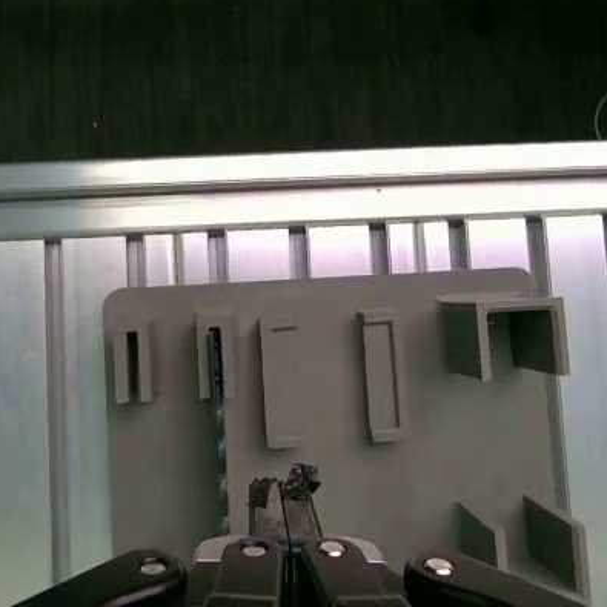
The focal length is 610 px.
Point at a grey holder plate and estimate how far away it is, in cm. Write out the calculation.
Position in the image: (409, 383)
Opposite edges: (111, 450), (553, 432)
Apparent size = sqrt((553 - 111)^2 + (450 - 432)^2) = 442 px
Real size: about 21.0 cm
Distance = focal length * real size / apparent size = 610 * 21.0 / 442 = 29.0 cm
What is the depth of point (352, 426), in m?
0.285
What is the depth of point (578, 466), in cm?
29.4
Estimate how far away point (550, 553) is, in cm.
26.3
